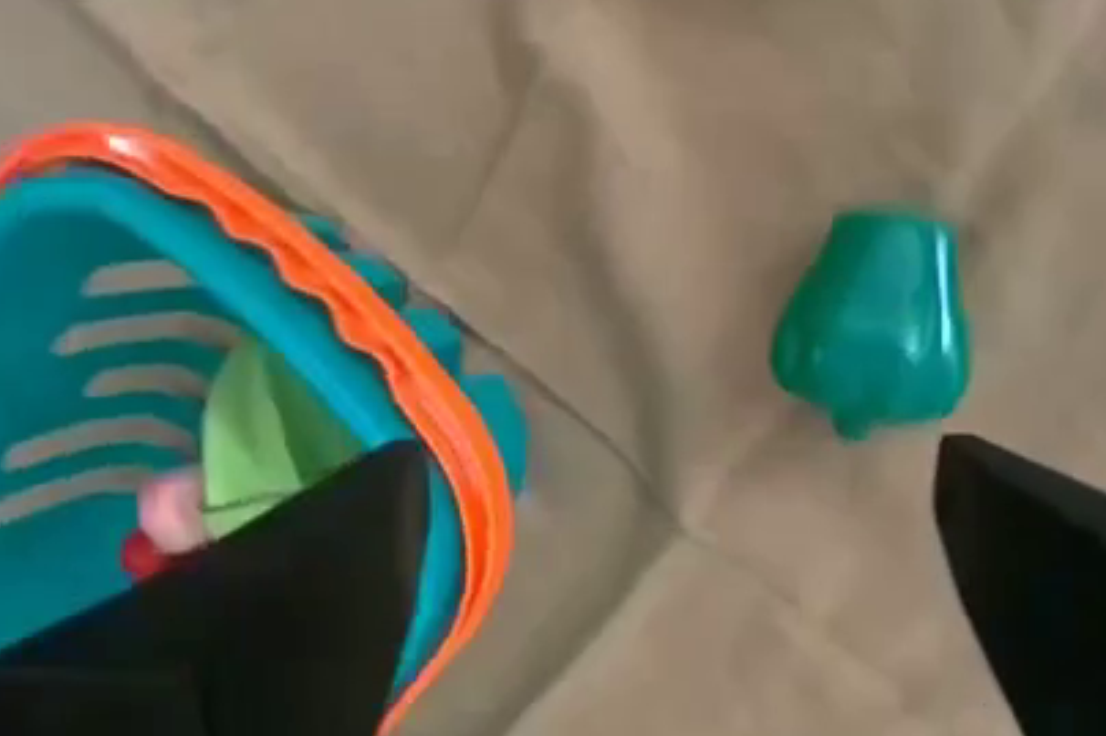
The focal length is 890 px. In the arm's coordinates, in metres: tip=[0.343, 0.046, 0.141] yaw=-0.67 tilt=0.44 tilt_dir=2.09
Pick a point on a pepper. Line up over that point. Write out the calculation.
Pepper: at (871, 321)
Spot straight below the gripper: (839, 315)
Offset right in the picture ≈ 0.007 m
Offset up in the picture ≈ -0.001 m
Picture right, in the arm's axes = (cos(yaw), sin(yaw)) = (cos(-0.67), sin(-0.67)) = (0.784, -0.621)
Picture up, in the arm's axes = (-sin(yaw), cos(yaw)) = (0.621, 0.784)
Move = offset right × picture right + offset up × picture up = 0.007 × (0.784, -0.621) + (-0.001) × (0.621, 0.784) = (0.005, -0.005) m
New position = tip + move = (0.343, 0.046) + (0.005, -0.005) = (0.348, 0.041) m
Distance to move = √(0.005² + (-0.005)²) = 0.007 m
Already lined up (within 0.02 m)? 0.007 < 0.02, so yes
